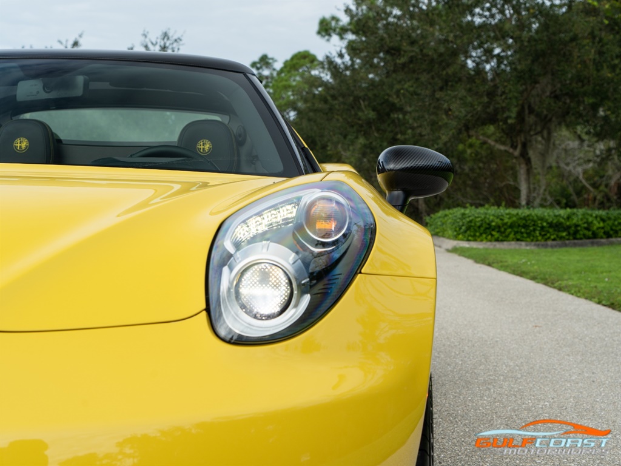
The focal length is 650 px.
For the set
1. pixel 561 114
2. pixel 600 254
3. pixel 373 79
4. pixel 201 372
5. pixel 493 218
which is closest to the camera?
pixel 201 372

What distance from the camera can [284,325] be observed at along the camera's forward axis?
44.7 inches

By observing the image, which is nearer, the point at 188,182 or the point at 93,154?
the point at 188,182

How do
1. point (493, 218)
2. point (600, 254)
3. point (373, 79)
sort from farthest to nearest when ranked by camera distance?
point (373, 79)
point (493, 218)
point (600, 254)

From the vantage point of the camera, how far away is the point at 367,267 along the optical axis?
1.23 metres

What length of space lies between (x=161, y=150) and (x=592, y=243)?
51.3 ft

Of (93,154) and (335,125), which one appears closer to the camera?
(93,154)

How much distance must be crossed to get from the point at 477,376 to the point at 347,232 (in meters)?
2.71

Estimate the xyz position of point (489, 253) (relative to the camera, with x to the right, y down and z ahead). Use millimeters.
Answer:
(3530, 402, 12852)

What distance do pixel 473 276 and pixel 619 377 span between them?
220 inches

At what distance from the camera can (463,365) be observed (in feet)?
12.9

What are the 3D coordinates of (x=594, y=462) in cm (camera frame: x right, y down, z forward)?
(107, 86, 244)

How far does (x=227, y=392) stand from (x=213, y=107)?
1684 mm

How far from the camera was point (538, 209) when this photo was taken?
1711 cm

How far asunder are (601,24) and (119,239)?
795 inches

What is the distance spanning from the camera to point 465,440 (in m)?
2.68

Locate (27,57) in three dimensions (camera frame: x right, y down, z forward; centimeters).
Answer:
(-107, -66, 245)

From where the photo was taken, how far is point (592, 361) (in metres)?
4.04

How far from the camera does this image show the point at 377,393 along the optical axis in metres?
1.09

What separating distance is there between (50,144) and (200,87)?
0.57 metres

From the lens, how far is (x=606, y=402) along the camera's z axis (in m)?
3.20

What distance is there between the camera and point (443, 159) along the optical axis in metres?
2.03
